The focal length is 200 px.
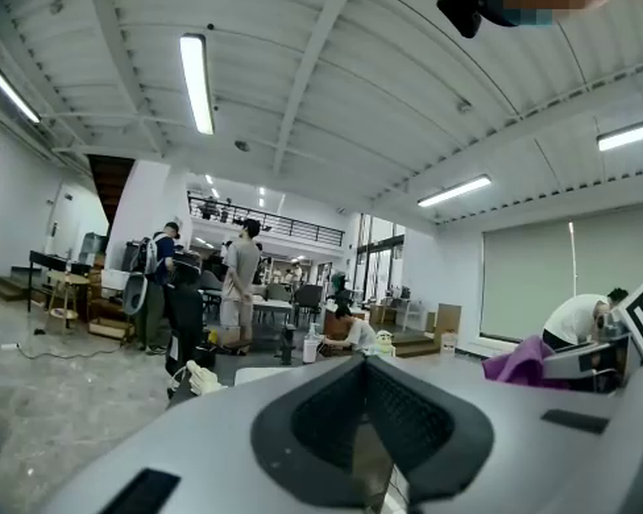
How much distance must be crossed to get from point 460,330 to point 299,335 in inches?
121.23

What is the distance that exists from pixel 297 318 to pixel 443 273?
10.458ft

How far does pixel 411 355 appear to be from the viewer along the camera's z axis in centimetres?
303.6

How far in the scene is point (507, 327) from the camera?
246.5 centimetres

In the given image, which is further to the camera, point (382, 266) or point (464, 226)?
point (382, 266)

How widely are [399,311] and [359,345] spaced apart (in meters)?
2.565

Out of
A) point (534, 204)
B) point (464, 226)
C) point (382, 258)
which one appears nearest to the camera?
point (534, 204)

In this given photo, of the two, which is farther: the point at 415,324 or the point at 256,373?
the point at 415,324

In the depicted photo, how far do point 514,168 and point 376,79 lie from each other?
82.09 inches

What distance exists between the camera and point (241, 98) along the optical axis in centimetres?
175.2

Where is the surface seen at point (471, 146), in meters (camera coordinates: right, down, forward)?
(1.629, -1.275, 1.692)

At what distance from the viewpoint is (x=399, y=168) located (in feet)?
8.258

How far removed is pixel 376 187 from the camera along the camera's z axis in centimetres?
322.3

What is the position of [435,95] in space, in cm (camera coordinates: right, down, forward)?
(93.0, -143.8, 128.2)

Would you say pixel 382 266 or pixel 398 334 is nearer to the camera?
pixel 398 334

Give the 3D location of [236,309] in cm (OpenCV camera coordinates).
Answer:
(-97.2, 58.0, 219.9)

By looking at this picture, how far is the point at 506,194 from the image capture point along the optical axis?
7.569 ft

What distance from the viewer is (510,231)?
266.0cm

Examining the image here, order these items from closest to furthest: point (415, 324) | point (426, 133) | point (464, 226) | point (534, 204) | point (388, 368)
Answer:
point (388, 368) → point (426, 133) → point (534, 204) → point (464, 226) → point (415, 324)

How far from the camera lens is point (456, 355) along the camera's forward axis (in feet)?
9.798

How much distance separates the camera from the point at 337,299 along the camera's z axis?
306.2 centimetres

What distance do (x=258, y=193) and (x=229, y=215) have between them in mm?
820

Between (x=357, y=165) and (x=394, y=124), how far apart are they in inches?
37.08
